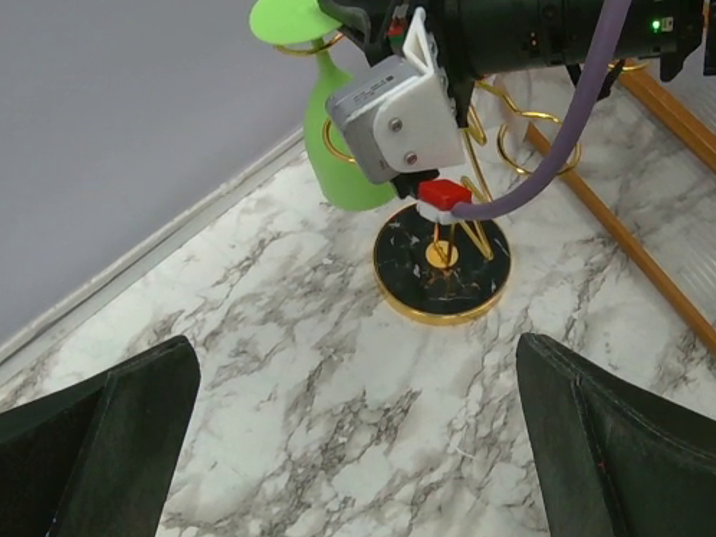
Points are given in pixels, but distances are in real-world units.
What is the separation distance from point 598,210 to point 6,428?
0.650 m

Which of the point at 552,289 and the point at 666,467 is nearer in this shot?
the point at 666,467

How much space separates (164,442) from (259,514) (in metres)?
0.443

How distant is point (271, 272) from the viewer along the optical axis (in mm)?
655

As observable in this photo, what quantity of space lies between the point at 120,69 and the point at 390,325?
0.366 m

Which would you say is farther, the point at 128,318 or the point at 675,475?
the point at 128,318

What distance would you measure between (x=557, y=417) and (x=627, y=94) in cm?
76.1

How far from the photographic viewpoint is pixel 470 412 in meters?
0.556

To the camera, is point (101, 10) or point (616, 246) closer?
point (101, 10)

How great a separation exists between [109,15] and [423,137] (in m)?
0.393

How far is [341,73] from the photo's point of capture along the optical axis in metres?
0.414

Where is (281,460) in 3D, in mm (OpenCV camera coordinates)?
(-75, 187, 548)

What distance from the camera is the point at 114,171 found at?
1.988ft

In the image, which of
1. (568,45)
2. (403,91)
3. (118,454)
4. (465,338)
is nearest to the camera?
(118,454)

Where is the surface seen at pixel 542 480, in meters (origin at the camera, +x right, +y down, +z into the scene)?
(0.042, 0.049, 0.126)

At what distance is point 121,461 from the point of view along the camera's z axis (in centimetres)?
10.6

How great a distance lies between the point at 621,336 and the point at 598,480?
54.6cm

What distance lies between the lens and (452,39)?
0.899 ft

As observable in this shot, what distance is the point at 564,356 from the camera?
0.393 feet

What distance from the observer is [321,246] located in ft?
2.189

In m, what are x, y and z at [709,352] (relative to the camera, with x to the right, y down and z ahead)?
(0.366, 0.088, 0.565)

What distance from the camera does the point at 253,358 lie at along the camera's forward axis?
603 millimetres

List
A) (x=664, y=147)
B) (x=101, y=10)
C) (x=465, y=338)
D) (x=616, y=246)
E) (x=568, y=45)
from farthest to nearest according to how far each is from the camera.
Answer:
(x=664, y=147) > (x=616, y=246) > (x=465, y=338) > (x=101, y=10) > (x=568, y=45)
